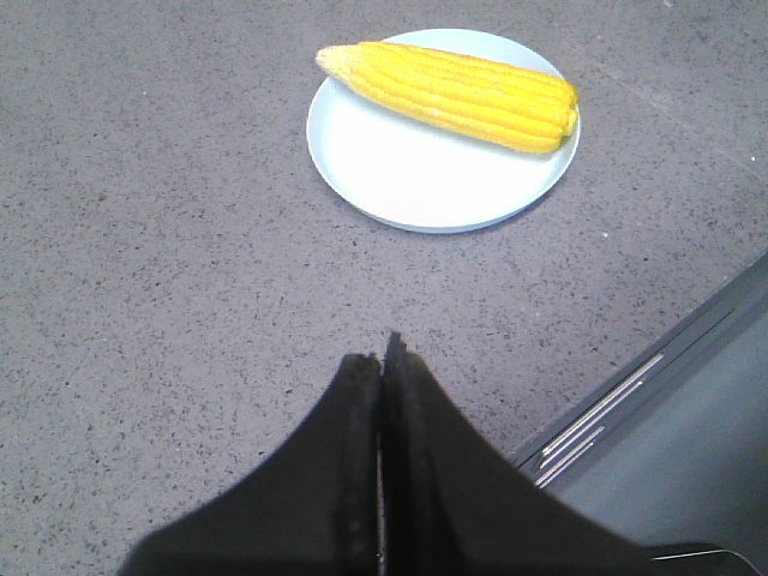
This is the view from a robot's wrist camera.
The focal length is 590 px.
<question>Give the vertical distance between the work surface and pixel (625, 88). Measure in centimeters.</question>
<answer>0.0</answer>
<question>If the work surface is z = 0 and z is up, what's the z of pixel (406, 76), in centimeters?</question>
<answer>4.4</answer>
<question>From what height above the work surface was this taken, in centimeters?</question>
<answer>31.0</answer>
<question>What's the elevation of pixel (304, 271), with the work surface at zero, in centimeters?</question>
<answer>0.0</answer>
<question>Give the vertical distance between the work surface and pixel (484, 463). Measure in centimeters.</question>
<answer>22.9</answer>
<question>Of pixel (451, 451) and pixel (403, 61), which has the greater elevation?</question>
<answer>pixel (451, 451)</answer>
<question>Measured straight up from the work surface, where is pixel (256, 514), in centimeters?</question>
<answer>24.3</answer>
